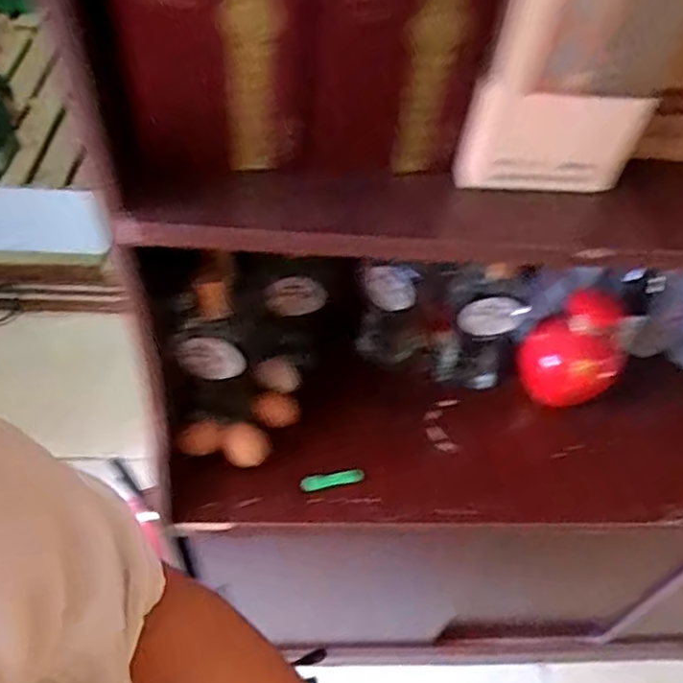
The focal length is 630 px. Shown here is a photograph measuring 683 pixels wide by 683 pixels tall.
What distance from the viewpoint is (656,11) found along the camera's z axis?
0.441 m

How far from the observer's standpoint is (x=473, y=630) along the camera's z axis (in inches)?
46.78

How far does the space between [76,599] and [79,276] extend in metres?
1.799

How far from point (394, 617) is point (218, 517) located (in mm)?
554

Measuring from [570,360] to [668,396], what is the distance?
0.892 feet

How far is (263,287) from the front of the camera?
75.6cm

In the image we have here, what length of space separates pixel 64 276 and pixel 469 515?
153.2 centimetres

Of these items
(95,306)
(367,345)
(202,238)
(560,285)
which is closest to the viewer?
(202,238)

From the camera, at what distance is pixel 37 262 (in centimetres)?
185.9

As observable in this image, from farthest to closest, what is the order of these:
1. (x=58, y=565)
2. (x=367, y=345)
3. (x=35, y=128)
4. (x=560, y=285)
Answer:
(x=35, y=128)
(x=367, y=345)
(x=560, y=285)
(x=58, y=565)

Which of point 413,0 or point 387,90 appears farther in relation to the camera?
point 387,90

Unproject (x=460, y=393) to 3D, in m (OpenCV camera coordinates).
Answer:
(0.167, 0.073, 0.879)

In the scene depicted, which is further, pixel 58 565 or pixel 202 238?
pixel 202 238

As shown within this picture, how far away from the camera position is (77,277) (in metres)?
1.862

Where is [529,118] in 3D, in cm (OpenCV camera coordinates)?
(14.5, -17.2, 48.6)

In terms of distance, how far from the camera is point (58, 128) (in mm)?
2158

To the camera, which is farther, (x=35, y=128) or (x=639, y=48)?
(x=35, y=128)

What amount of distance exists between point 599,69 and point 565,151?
0.219 ft

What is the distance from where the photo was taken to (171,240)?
500 mm

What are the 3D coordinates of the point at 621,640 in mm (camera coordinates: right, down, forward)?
(545, 583, 1221)

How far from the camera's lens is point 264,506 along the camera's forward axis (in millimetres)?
736

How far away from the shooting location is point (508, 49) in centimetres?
44.5

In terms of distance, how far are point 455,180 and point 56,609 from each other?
1.493ft
